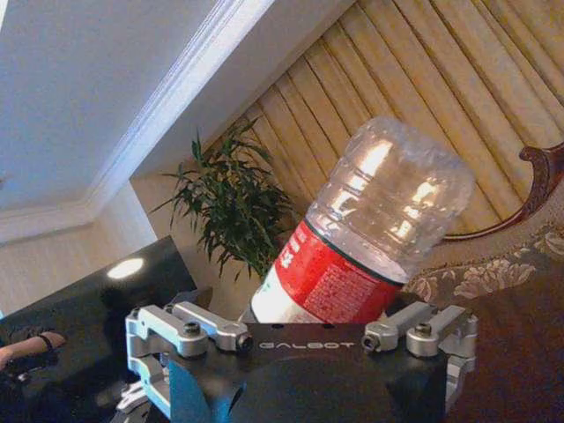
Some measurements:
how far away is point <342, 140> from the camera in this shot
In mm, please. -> 2567 millimeters.
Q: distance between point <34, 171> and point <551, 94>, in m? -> 3.363 meters
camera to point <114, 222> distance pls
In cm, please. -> Close to 316.0 centimeters.
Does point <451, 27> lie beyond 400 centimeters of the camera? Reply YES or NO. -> NO.
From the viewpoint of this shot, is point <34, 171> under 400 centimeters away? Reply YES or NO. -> YES.
